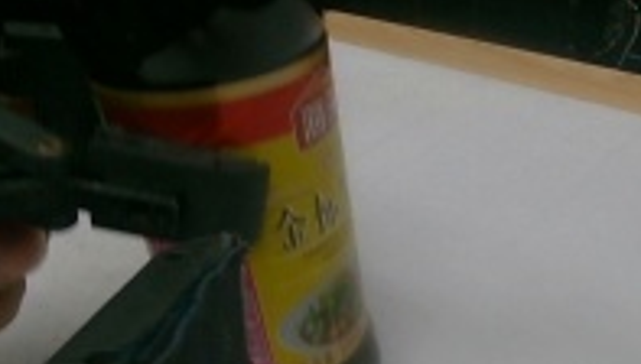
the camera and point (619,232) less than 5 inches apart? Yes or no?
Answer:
No.
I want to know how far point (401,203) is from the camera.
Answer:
Approximately 36.2 centimetres.
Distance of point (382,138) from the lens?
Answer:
Approximately 42.7 centimetres.
